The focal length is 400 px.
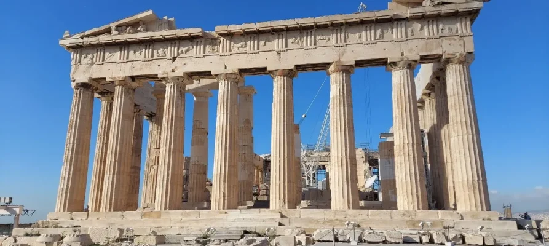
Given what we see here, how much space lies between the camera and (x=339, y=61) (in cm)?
2234

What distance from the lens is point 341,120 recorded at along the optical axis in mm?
21484

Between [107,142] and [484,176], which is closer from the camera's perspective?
[484,176]

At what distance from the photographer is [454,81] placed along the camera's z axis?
21.0 meters

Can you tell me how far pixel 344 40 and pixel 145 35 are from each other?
1205 centimetres

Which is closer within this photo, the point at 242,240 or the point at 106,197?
the point at 242,240

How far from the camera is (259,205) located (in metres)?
27.1

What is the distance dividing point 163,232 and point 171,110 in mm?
7645

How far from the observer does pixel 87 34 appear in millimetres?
25875

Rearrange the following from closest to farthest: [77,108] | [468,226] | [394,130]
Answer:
[468,226] → [394,130] → [77,108]

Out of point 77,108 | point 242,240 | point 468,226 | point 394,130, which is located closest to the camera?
point 242,240

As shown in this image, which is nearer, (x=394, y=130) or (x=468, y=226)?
(x=468, y=226)

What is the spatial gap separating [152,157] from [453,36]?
68.7 ft

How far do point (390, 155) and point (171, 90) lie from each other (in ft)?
48.0

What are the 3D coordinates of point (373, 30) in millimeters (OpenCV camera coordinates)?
(5481, -5124, 22375)

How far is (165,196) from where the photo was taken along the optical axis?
2222 centimetres

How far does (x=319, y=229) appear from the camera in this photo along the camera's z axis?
17047 mm

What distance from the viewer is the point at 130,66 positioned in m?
24.9

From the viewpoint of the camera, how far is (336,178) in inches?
818

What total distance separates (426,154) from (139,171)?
70.0 ft

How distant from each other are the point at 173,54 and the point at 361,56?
1122 cm

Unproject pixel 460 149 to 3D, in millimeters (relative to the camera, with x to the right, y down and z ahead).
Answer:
(9226, 1329, 20078)

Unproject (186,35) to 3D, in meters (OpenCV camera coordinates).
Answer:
(-5.26, -5.24, 24.16)
